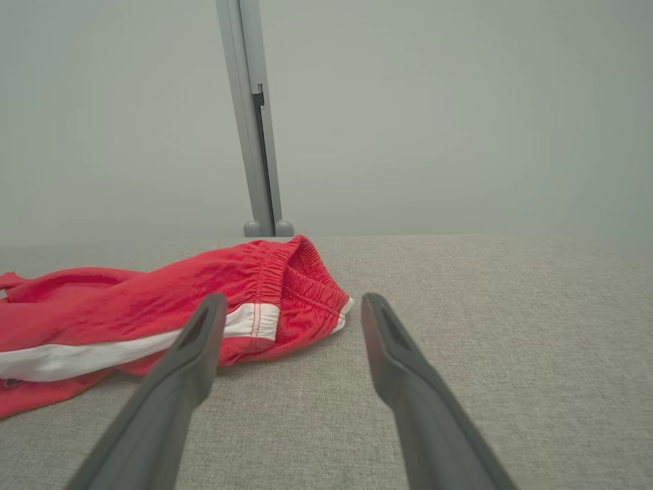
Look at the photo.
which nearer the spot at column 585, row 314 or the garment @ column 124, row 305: The garment @ column 124, row 305
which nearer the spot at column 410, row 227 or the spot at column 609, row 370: The spot at column 609, row 370
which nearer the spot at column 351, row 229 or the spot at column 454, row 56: The spot at column 454, row 56
